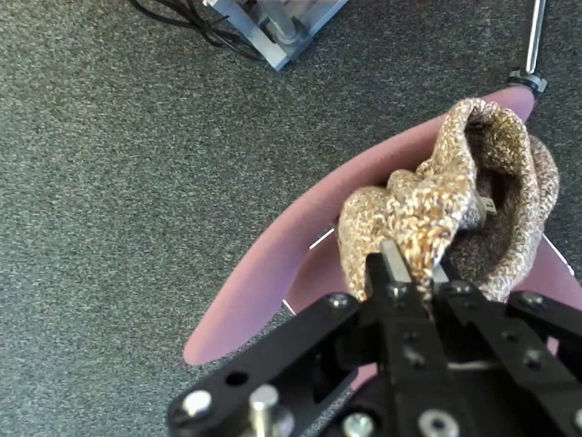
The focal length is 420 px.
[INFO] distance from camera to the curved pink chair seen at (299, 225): 42.1 centimeters.
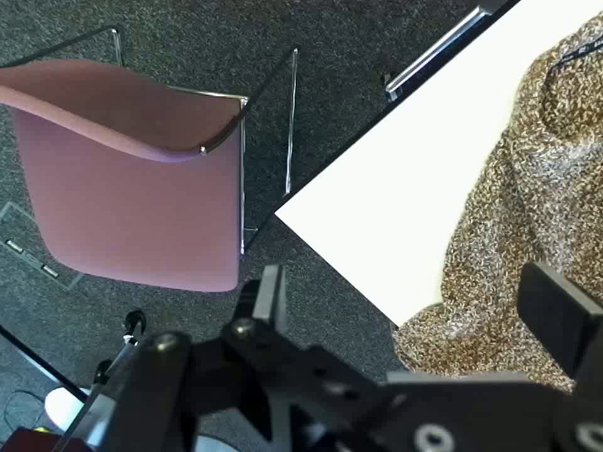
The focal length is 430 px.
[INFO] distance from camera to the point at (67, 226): 91.1 centimeters.
